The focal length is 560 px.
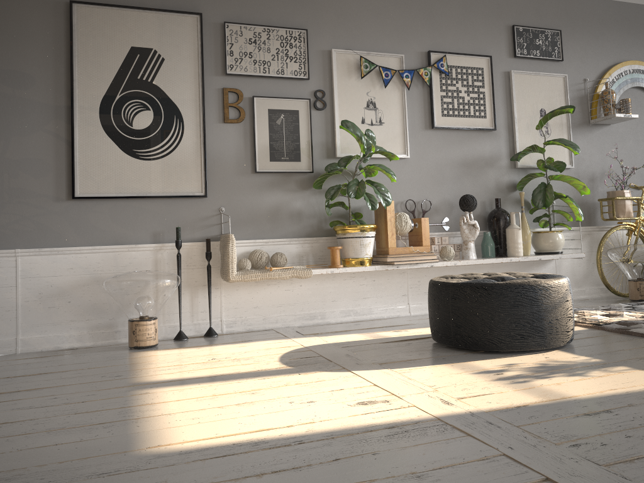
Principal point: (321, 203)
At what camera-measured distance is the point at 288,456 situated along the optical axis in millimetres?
1486

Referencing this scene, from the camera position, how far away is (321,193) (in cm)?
394

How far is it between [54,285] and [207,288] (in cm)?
91

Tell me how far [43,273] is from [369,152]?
215 cm

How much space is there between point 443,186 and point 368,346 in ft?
5.65

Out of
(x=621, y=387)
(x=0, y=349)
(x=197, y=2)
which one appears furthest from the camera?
(x=197, y=2)

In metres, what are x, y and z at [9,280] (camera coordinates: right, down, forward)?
(-1.82, 0.45, 3.24)

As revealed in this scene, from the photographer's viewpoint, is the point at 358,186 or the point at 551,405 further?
the point at 358,186

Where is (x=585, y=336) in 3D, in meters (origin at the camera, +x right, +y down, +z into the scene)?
(1.41, 0.71, 2.98)

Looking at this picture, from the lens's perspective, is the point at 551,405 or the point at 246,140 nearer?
the point at 551,405

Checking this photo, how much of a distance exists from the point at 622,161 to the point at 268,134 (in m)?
3.02

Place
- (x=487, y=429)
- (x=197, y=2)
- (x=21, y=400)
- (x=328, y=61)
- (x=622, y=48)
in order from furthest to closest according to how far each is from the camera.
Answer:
(x=622, y=48), (x=328, y=61), (x=197, y=2), (x=21, y=400), (x=487, y=429)

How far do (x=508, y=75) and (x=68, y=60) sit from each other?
330cm

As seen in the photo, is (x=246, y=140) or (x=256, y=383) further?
(x=246, y=140)

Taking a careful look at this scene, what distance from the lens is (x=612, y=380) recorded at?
2.10m

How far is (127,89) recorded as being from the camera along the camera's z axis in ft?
11.6

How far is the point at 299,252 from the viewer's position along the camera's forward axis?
3.84m

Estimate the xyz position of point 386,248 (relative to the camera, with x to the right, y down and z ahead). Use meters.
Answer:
(0.44, 0.31, 3.82)

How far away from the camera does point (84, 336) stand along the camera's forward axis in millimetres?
3341

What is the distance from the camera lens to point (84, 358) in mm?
2943

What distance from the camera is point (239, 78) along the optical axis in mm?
3801

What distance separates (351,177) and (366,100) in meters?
0.59

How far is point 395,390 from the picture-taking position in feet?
6.80
